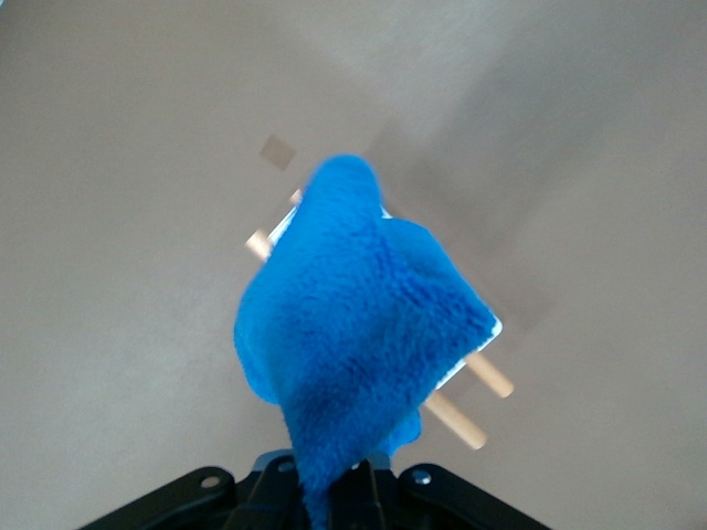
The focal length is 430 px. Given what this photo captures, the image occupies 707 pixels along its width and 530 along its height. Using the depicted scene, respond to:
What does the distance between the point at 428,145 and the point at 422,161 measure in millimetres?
16

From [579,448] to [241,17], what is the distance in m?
0.57

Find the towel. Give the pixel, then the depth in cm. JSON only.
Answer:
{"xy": [354, 320], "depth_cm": 13.4}

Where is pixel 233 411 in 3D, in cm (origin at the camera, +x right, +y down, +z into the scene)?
(-14.0, 16.1, 48.4)

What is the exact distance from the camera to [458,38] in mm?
392

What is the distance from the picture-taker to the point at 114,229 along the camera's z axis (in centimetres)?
44.7

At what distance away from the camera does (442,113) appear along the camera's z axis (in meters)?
0.41

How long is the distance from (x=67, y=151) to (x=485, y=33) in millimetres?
426

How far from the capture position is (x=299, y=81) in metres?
0.41

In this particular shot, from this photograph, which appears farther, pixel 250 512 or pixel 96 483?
pixel 96 483

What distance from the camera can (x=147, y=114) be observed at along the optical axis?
0.42 m

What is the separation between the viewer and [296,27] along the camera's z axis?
0.40 metres

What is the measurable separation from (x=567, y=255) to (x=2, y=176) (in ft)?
1.92

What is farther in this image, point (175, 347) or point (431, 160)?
point (175, 347)

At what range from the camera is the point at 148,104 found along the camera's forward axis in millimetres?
419

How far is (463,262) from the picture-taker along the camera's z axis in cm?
43.6

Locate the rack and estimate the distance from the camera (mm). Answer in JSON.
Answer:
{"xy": [491, 375], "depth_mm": 352}

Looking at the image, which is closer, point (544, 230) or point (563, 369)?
point (544, 230)

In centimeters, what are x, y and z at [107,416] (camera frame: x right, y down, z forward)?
(-29.1, 17.2, 49.5)
